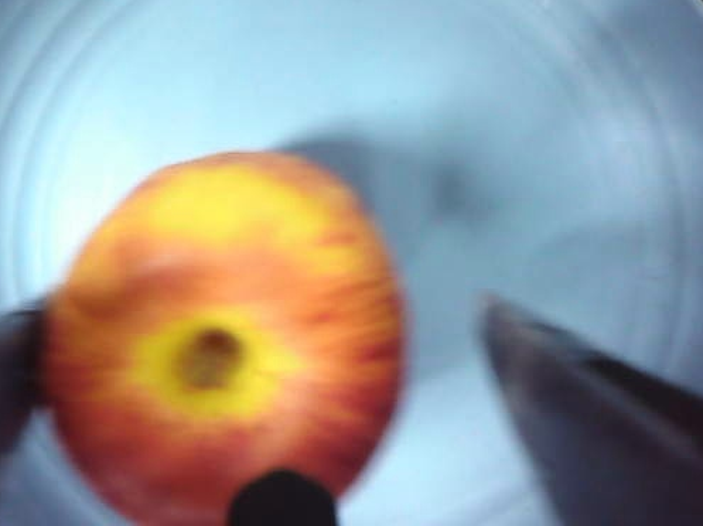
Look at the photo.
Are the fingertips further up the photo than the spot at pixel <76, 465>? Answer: Yes.
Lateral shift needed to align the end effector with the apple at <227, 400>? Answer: Left: 0.7 cm.
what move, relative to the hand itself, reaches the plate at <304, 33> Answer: Right: 0.8 cm / up: 5.0 cm / forward: 5.0 cm.
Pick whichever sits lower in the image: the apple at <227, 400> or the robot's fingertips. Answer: The apple at <227, 400>.
